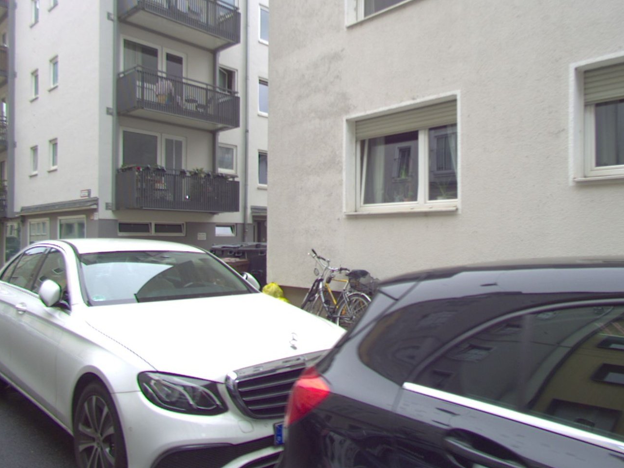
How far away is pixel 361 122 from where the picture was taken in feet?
24.3

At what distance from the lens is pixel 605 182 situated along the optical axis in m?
4.66

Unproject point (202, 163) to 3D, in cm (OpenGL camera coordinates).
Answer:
(-373, 236, -1705)

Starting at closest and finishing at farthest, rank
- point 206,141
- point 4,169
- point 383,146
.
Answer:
point 383,146 → point 206,141 → point 4,169

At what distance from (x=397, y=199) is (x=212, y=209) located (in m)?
9.47

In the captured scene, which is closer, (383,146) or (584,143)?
(584,143)

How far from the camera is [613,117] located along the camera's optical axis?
5.03 m

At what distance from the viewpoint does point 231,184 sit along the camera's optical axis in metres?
16.1

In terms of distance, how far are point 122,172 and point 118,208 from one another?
1.02m

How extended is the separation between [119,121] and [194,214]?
142 inches

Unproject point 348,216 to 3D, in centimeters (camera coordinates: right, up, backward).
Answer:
(56, 25, -729)

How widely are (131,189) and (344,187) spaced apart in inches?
344

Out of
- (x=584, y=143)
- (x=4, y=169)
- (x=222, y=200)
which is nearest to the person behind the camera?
(x=584, y=143)

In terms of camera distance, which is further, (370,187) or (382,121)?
(370,187)

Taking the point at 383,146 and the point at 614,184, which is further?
the point at 383,146

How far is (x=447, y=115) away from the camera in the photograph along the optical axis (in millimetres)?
6264

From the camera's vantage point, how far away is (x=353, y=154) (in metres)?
7.46

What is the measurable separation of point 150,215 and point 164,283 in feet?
36.5

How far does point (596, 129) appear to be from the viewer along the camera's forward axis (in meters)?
4.95

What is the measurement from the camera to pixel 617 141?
186 inches

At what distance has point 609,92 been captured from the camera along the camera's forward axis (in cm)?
479

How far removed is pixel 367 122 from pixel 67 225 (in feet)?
43.7

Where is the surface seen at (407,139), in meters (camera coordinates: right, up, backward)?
(2.03, 1.94, -10.11)
